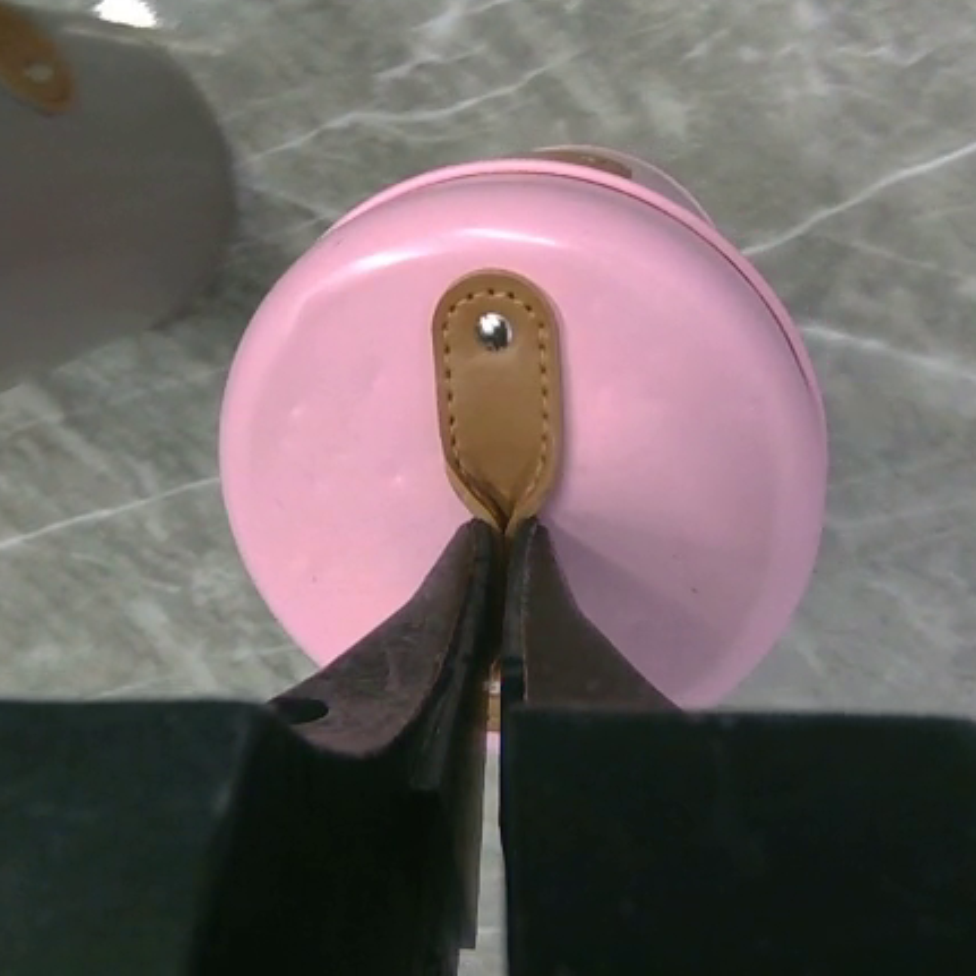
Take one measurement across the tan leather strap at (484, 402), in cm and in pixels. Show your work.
Actual size ≈ 1.9 cm
Edges: (440, 405), (560, 397)
Apparent size = sqrt((560 - 440)^2 + (405 - 397)^2) = 120 px
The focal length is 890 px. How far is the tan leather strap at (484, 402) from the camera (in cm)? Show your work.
Depth = focal length * actual size / apparent size = 890 * 1.9 / 120 = 14.1 cm
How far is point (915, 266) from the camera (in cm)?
28.3
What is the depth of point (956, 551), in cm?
31.5
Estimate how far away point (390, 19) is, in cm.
27.5
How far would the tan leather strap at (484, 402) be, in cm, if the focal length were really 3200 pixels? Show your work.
Depth = focal length * actual size / apparent size = 3200 * 1.9 / 120 = 50.7 cm
